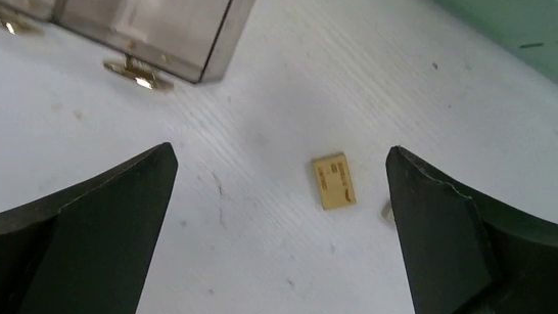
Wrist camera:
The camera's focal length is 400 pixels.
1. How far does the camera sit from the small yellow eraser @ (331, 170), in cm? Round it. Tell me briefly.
From the lens, the small yellow eraser @ (331, 170) is about 25 cm away.
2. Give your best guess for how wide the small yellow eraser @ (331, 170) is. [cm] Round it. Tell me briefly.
In reality, the small yellow eraser @ (331, 170) is 2 cm wide.
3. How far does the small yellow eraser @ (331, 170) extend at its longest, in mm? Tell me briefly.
The longest side of the small yellow eraser @ (331, 170) is approximately 33 mm.
